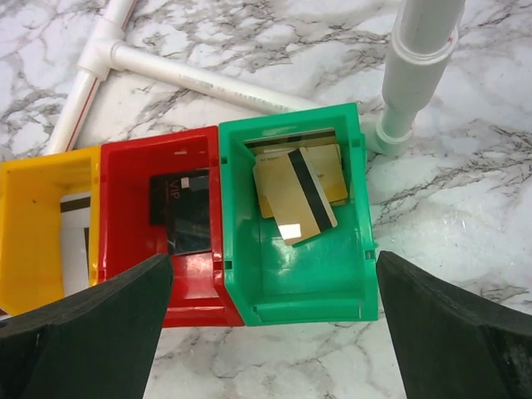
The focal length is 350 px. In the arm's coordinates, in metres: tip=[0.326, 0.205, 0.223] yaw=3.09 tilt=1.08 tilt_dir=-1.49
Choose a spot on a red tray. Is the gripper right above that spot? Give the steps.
Red tray: pixel (200, 302)
Going straight down, the gripper lands at: (330, 273)
Gap right in the image ~ -0.120 m
Gap up in the image ~ -0.026 m
Image right, in the arm's axes = (cos(yaw), sin(yaw)) = (cos(3.09), sin(3.09)) = (-0.999, 0.052)
Image up, in the arm's axes = (-sin(yaw), cos(yaw)) = (-0.052, -0.999)
Move = gap right * image right + gap up * image up = -0.120 * (-0.999, 0.052) + (-0.026) * (-0.052, -0.999) = (0.121, 0.020) m
Goal = tip + move = (0.326, 0.205) + (0.121, 0.020) = (0.447, 0.225) m
Distance to move = sqrt(0.121**2 + 0.020**2) = 0.123 m
Lined up (within 0.02 m)? 0.123 >= 0.02, so no
